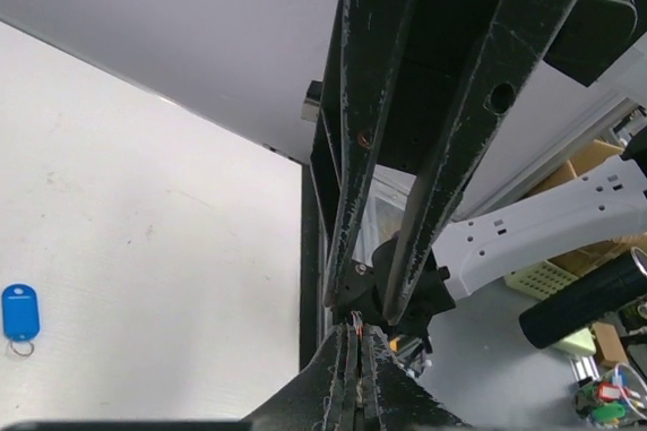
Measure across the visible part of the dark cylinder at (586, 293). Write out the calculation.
True size: about 6.4 cm
Edge pixels: (579, 279), (599, 317)
Apparent size = sqrt((599 - 579)^2 + (317 - 279)^2) = 43 px
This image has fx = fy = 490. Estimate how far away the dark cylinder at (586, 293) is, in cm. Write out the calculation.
Depth = focal length * true size / apparent size = 490 * 6.4 / 43 = 72.9 cm
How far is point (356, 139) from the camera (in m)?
0.158
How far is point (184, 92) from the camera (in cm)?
61.4
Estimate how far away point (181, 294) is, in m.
0.459
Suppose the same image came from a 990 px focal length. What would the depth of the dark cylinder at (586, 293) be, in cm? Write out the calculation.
Depth = focal length * true size / apparent size = 990 * 6.4 / 43 = 147.3 cm
